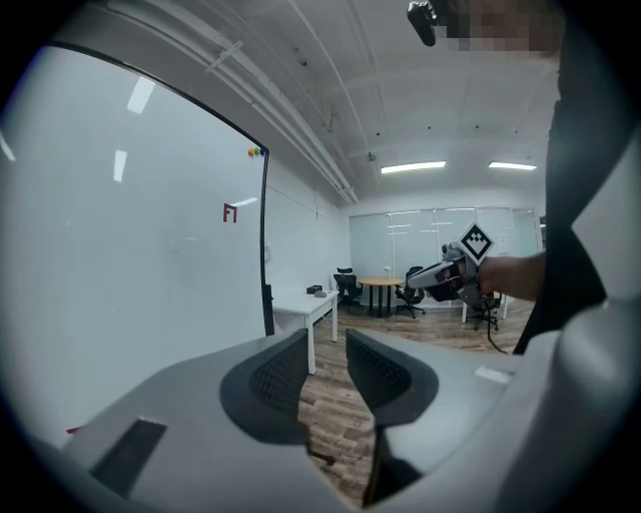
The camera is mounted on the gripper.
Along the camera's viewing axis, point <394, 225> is 3.682 meters out.
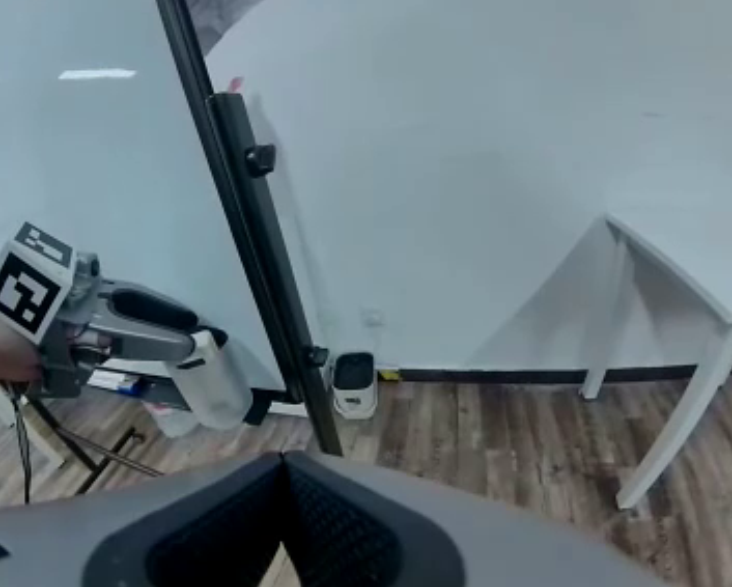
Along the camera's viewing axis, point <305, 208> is 1.140 meters out.
